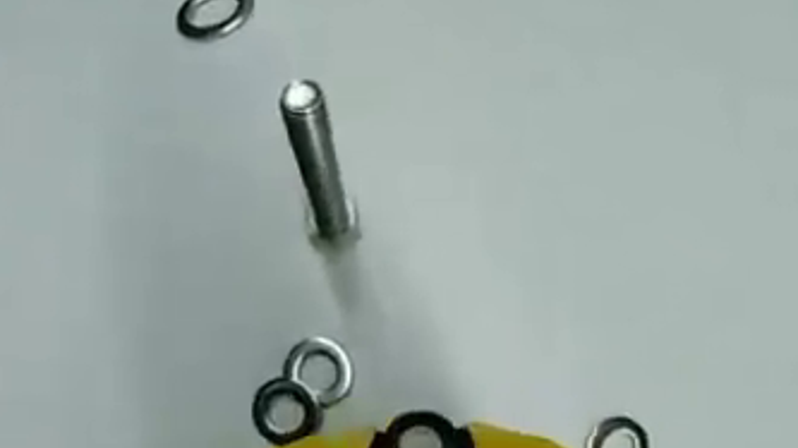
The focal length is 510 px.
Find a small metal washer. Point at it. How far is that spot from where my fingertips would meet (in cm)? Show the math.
Where the fingertips would meet: pixel (443, 408), depth ≈ 12.8 cm
Small metal washer: pixel (315, 348), depth ≈ 13.5 cm
Ahead = object depth - fingertip depth = 13.5 - 12.8 = 0.7 cm
Right of the fingertips ≈ -3.5 cm
Down from the fingertips ≈ -1.5 cm
Distance = sqrt(ahead^2 + right^2 + down^2) = sqrt(0.7^2 + (-3.5)^2 + (-1.5)^2) = 3.9 cm
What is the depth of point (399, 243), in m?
0.150
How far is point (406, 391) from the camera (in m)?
0.130
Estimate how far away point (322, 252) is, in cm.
14.8
